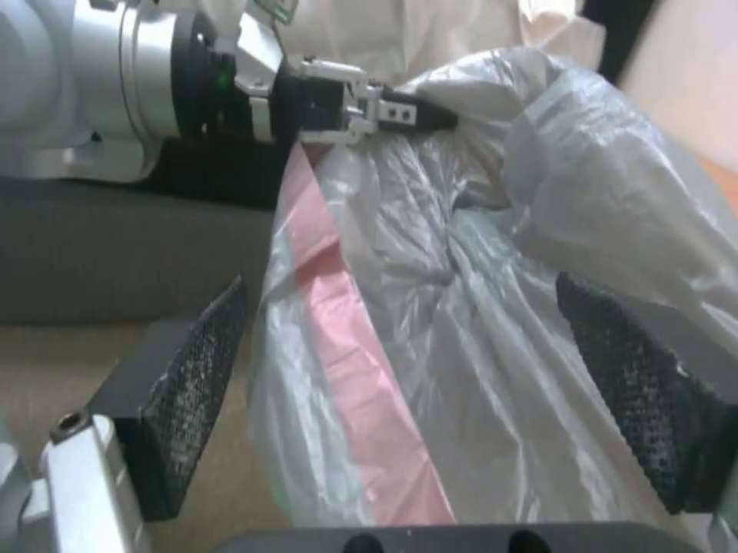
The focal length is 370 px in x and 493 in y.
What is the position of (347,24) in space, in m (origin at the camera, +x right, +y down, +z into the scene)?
(-0.023, -0.186, 0.366)

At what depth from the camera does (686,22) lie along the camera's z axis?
448mm

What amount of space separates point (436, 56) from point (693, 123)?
315 mm

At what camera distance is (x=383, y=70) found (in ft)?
1.279

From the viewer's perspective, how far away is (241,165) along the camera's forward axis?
466 millimetres

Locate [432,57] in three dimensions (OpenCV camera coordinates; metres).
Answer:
(0.067, -0.176, 0.399)

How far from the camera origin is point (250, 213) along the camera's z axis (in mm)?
520

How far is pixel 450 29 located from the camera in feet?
1.303

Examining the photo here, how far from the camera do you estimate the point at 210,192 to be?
49.1 cm

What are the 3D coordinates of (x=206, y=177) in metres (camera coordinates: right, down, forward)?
(-0.209, -0.094, 0.473)

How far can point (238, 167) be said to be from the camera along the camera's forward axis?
46.7cm

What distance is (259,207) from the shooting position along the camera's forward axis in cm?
51.8

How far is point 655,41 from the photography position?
48.0 centimetres
